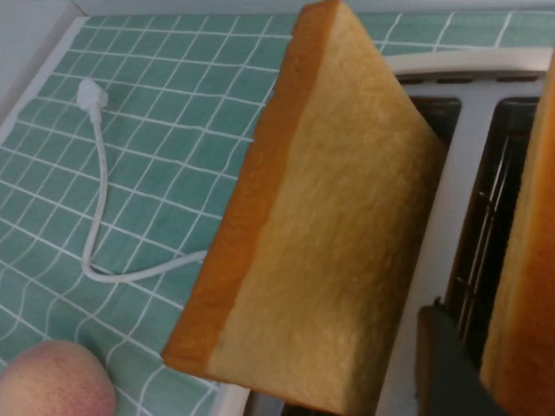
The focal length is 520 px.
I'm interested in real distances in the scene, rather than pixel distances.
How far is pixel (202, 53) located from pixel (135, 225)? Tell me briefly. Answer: Straight-line distance, pixel (202, 53) to pixel (135, 225): 8.5 inches.
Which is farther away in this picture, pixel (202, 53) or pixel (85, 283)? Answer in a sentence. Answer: Between pixel (202, 53) and pixel (85, 283), the object deeper in the scene is pixel (202, 53).
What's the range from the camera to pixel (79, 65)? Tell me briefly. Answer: Along the camera's viewing axis, pixel (79, 65) is 28.7 inches out.
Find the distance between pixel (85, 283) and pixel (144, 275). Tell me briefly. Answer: The distance from pixel (85, 283) to pixel (144, 275) is 2.9 inches.
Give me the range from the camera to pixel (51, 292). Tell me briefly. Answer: The z-distance from the camera to pixel (51, 292) is 20.2 inches.
